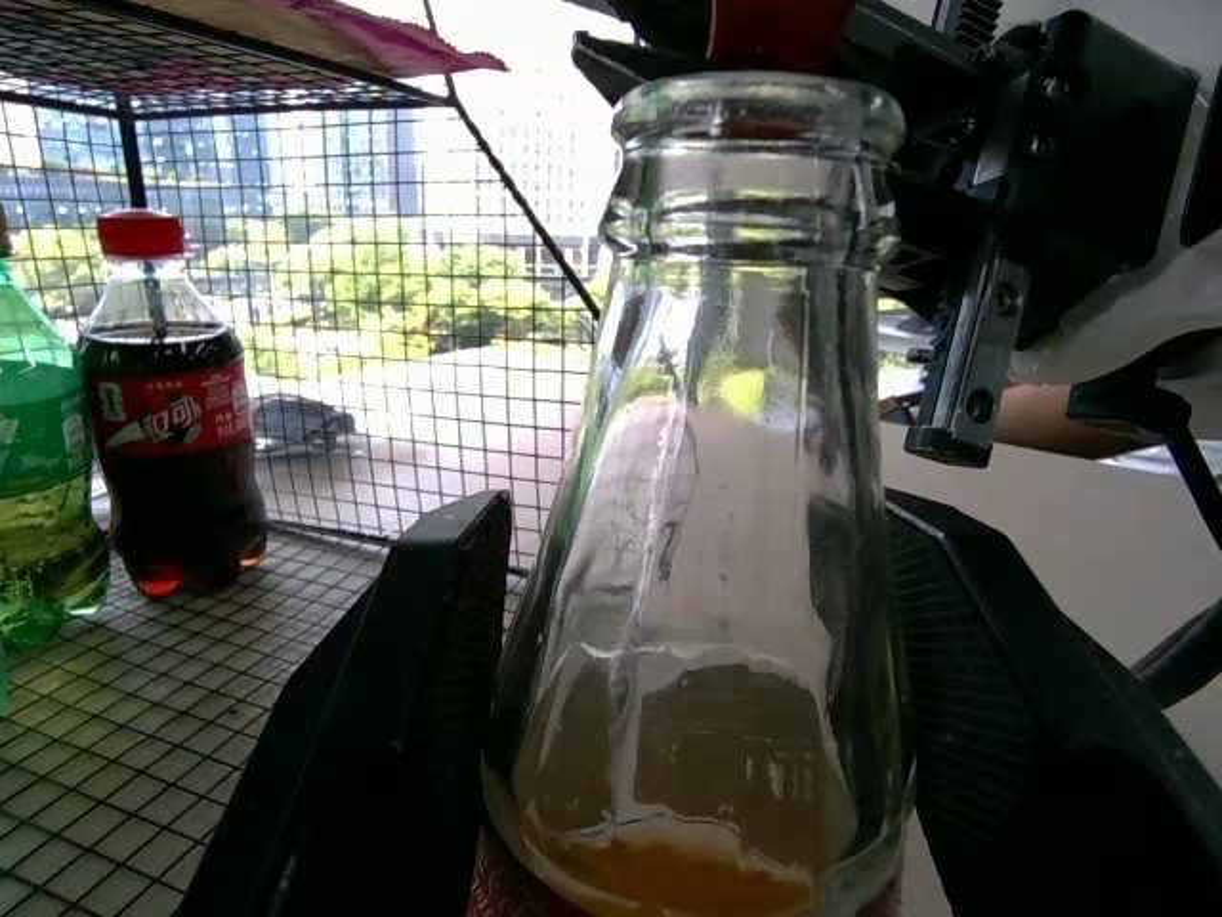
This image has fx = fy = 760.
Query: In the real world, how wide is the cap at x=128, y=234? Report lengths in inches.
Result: 0.7
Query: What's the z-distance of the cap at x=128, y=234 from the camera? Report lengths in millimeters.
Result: 283
